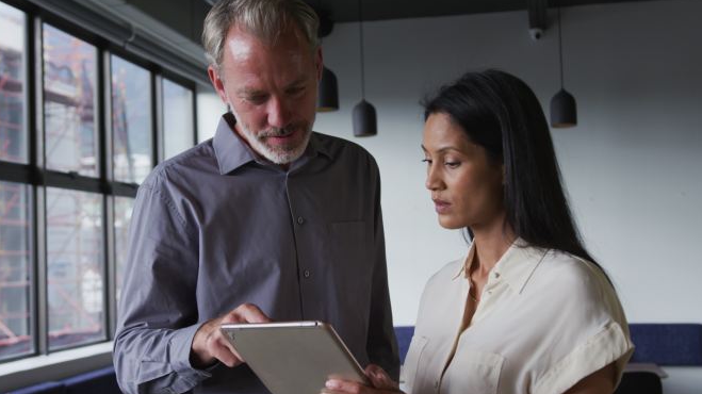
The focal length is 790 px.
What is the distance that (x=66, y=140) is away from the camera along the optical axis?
606 centimetres

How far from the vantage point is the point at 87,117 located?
634 cm

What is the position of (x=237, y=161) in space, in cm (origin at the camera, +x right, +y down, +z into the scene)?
(-25, -8, 175)

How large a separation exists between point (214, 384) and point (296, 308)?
0.78 feet

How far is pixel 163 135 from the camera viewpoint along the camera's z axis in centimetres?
769

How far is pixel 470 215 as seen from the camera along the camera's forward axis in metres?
1.69

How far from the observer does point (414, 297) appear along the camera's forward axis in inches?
304

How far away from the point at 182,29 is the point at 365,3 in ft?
5.82

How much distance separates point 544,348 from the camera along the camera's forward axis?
1517mm

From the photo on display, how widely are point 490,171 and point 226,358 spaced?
0.67 metres

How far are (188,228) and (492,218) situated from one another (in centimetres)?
66

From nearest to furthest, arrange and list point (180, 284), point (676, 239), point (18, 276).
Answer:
point (180, 284), point (18, 276), point (676, 239)

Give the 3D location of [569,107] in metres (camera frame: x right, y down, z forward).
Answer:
(1.68, -0.69, 6.03)

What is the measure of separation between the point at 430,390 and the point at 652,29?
664 centimetres

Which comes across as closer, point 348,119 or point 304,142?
point 304,142

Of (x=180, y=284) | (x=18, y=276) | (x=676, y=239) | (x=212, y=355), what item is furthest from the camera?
(x=676, y=239)

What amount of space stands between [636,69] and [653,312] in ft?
7.50

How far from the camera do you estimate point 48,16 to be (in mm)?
5780

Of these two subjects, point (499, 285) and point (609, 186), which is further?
point (609, 186)

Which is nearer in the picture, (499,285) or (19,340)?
(499,285)

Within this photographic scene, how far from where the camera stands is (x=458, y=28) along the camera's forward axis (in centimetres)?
778

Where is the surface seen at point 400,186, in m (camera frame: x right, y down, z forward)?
(0.48, -0.10, 7.74)

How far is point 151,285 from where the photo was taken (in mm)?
1616
